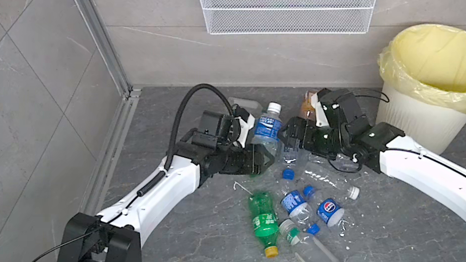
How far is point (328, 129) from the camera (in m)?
0.743
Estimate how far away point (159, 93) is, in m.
1.219
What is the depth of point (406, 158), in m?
0.574
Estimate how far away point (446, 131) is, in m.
0.929
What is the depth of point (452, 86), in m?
1.051
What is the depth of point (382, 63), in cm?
88.3
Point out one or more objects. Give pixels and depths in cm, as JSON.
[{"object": "clear crushed bottle", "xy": [329, 181], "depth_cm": 94.7}]
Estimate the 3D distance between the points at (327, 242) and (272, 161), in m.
0.248
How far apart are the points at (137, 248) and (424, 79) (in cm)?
93.4
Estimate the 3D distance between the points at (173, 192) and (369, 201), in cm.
57.9
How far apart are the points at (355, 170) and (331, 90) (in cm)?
55.4
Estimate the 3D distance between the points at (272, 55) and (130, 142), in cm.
51.7
